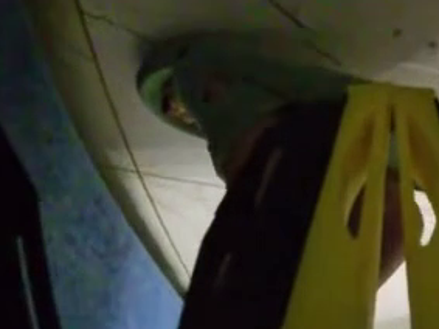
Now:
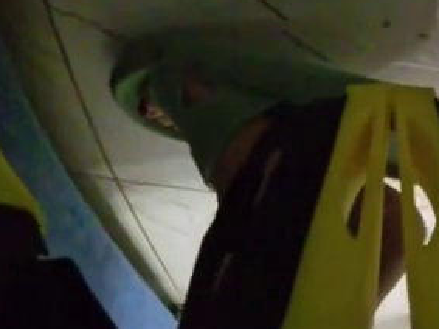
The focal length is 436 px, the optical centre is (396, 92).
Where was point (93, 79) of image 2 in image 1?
[120, 77]
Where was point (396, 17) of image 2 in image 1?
[407, 27]
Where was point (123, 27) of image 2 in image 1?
[149, 29]
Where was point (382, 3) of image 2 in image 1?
[394, 13]
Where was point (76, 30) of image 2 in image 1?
[106, 31]
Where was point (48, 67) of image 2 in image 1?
[78, 65]
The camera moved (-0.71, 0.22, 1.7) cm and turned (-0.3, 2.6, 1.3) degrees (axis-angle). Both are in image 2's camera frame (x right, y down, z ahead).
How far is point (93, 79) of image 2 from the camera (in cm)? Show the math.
Match in image 1: (120, 77)
Lens distortion: too large to triangulate
Depth by eye: about 30.3 cm
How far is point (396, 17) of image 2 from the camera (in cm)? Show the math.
Match in image 1: (407, 27)
Lens distortion: small
Without the rotation = (407, 27) rotated by (0.3, -2.6, -1.3) degrees = (386, 25)
Disparity in x = 386 - 396 = -10 px
Pixels from centre = 386 - 396 = -10 px
Depth = (focal length * move right - pixels from centre * move ahead) / disparity = (436 * (-0.71) - (-10) * 1.7) / (-10) = (-309.56 - (-17)) / (-10) = -292.56 / (-10) = 29.3 cm
